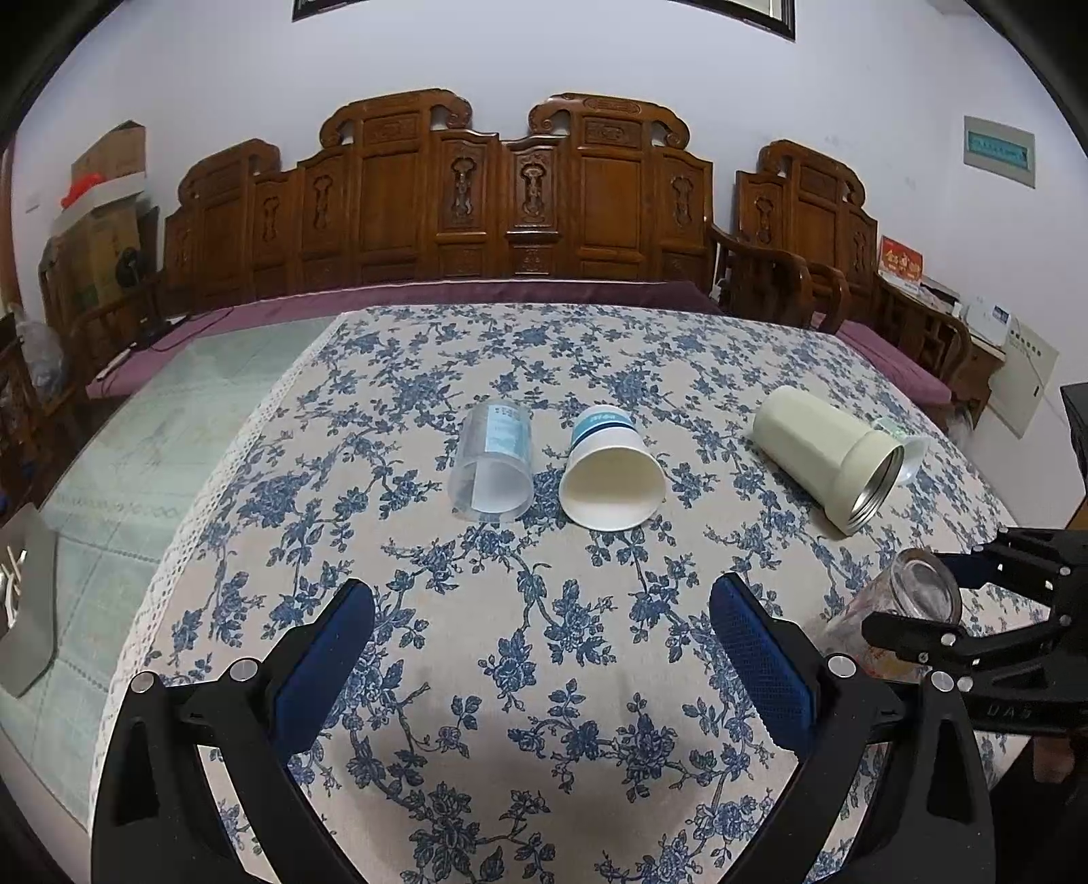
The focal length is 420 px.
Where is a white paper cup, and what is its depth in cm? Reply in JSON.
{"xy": [613, 483], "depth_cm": 27.8}
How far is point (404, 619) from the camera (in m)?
0.230
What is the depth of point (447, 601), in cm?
24.2
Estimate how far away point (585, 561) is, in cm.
27.1
